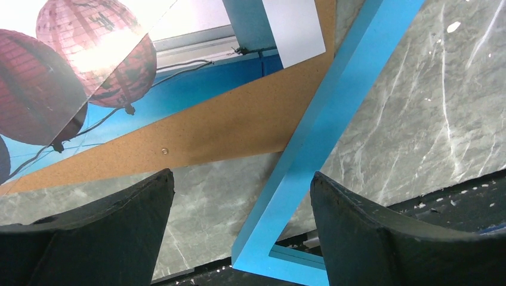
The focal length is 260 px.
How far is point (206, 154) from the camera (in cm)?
17.3
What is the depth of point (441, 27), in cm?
15.8
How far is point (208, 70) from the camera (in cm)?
14.7
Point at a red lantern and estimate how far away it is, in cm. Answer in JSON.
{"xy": [88, 28], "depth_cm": 13.1}
